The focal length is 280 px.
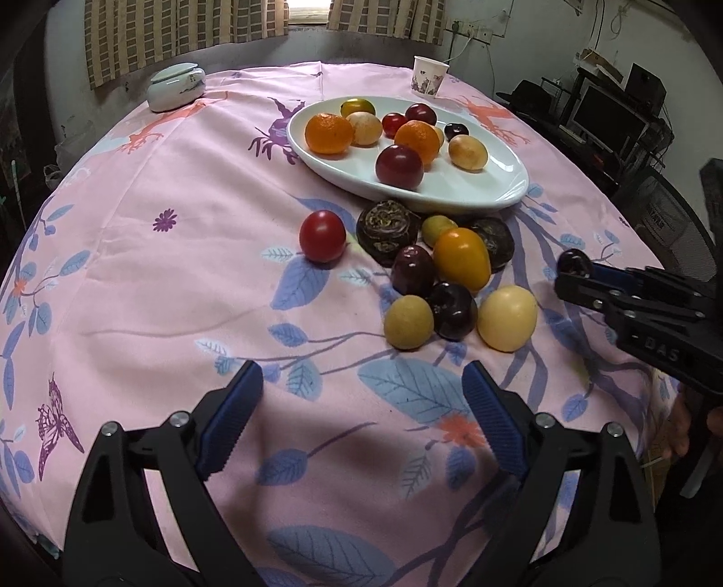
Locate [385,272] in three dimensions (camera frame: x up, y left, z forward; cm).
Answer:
(0.9, -1.5, 17.4)

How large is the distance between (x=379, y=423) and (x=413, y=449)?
1.9 cm

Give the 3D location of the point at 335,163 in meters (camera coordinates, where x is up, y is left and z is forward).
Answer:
(0.116, 0.024, 0.242)

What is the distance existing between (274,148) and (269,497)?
28.3 cm

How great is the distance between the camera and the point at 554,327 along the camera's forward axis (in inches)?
6.63

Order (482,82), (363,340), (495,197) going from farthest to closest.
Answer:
(482,82)
(495,197)
(363,340)

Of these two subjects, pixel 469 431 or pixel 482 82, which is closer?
pixel 469 431

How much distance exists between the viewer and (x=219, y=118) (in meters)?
0.307

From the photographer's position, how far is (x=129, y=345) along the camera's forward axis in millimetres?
123

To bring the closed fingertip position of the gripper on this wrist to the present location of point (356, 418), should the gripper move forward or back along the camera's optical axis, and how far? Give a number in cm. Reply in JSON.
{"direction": "back", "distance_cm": 1.9}

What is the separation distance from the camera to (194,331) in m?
0.139

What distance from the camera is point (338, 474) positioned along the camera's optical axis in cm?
10.0

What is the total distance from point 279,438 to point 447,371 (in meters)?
0.093

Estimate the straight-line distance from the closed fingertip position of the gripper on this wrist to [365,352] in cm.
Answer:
1.4

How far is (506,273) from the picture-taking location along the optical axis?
193mm

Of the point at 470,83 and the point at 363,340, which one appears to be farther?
the point at 470,83

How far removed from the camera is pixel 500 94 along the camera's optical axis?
3.293 ft

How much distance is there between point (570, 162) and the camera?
0.373 m

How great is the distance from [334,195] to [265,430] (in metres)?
0.179

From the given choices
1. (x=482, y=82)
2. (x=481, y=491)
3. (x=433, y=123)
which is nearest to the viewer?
(x=481, y=491)

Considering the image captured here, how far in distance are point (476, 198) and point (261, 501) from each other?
277 millimetres

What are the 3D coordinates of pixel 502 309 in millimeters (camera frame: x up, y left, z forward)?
(-13, -78, 139)

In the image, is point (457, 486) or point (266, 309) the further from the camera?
point (266, 309)

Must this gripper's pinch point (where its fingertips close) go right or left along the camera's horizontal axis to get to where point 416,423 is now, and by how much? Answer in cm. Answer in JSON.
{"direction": "right", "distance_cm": 2.7}

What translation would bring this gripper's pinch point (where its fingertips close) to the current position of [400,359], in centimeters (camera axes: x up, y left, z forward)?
(-0.4, -2.1, 1.3)

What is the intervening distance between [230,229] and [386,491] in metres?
0.195

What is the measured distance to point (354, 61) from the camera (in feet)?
2.960
